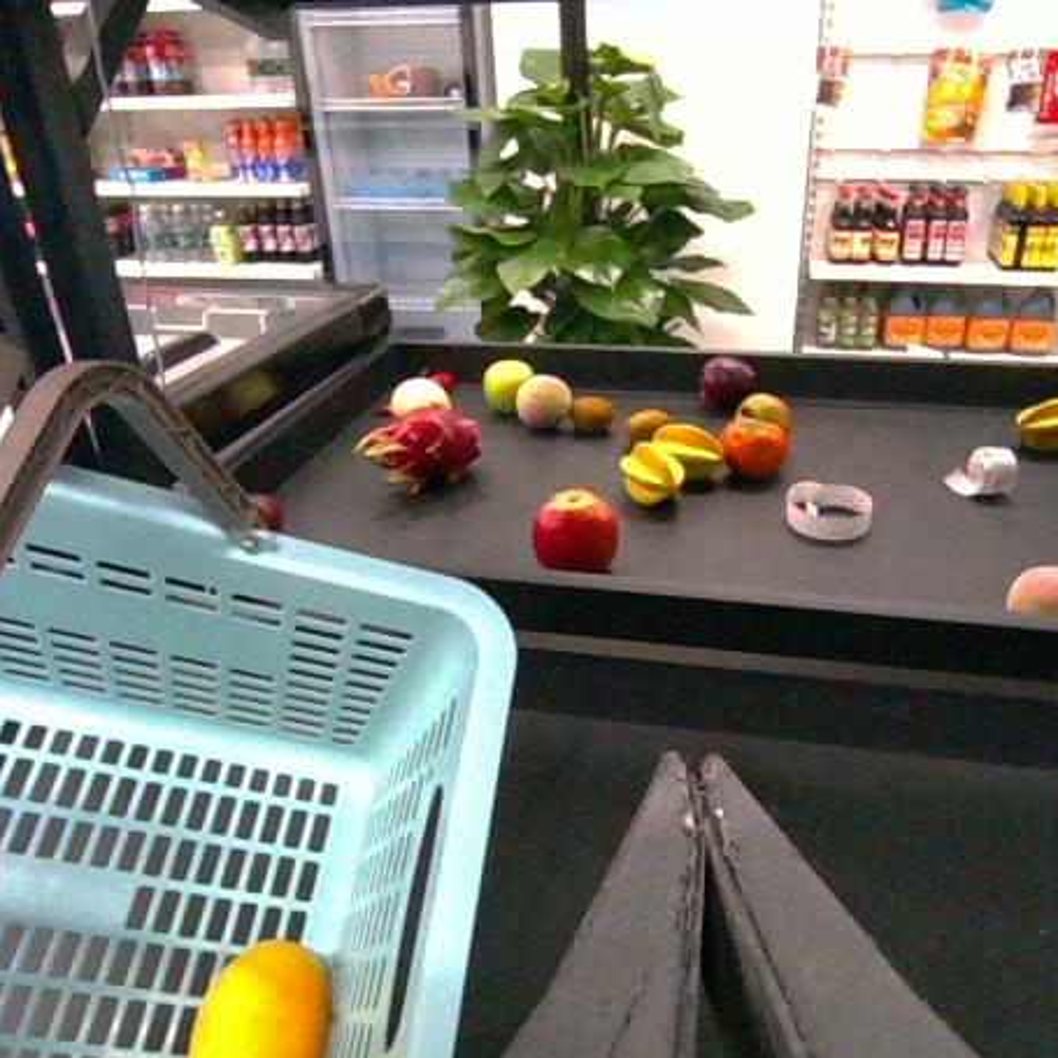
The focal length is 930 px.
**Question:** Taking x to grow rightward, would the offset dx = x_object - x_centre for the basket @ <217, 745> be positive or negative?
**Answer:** Negative.

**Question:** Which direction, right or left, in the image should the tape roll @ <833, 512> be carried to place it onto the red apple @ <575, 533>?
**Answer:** Left.

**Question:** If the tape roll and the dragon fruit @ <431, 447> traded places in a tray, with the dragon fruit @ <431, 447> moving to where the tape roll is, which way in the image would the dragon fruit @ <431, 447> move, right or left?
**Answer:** Right.

